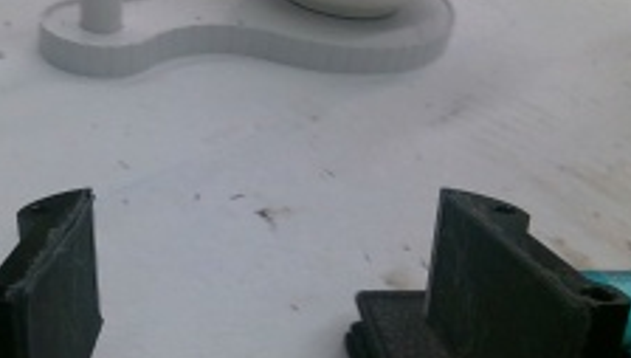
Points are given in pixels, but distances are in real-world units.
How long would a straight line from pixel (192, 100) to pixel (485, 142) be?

5.4 inches

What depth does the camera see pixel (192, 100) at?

10.9 inches

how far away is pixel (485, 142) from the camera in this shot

11.9 inches

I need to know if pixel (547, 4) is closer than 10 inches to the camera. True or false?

false

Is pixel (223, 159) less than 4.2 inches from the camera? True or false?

false

